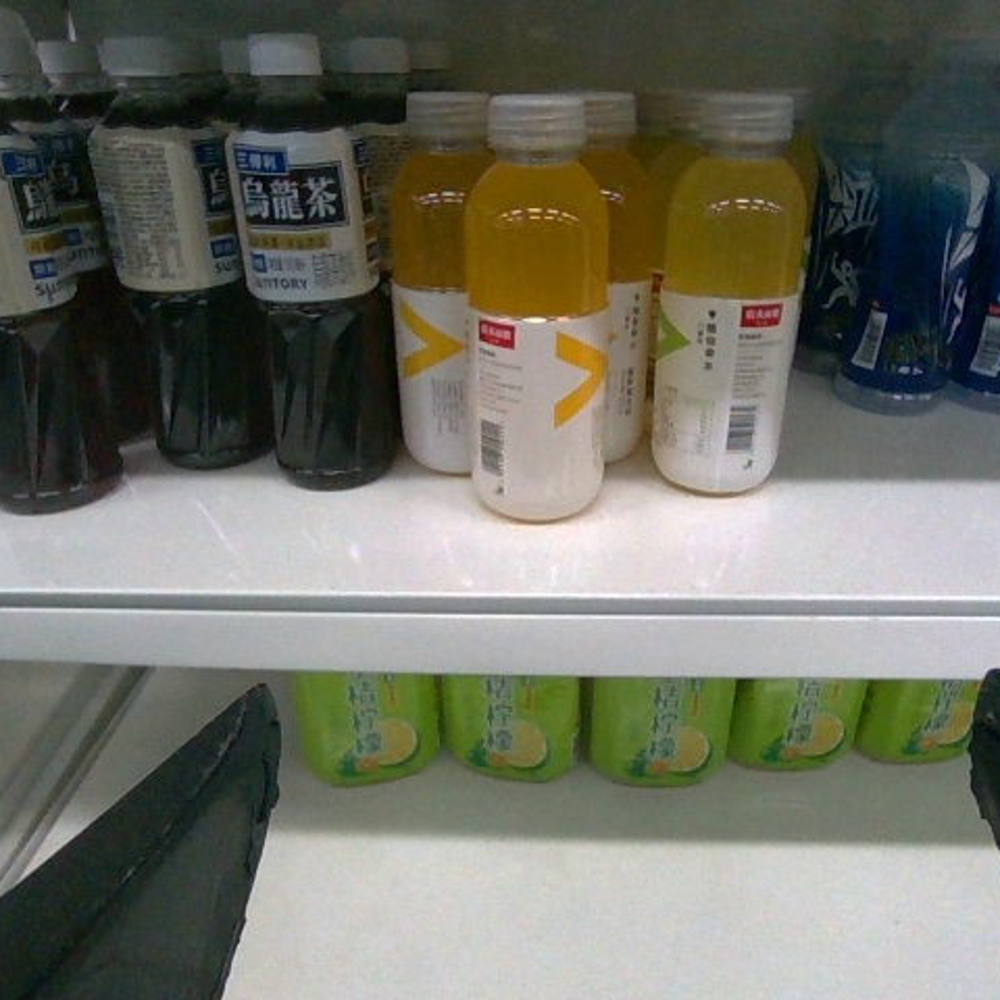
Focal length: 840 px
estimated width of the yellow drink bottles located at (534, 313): 5.9 cm
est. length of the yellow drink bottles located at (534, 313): 18.2 cm
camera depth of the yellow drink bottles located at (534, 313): 35.0 cm
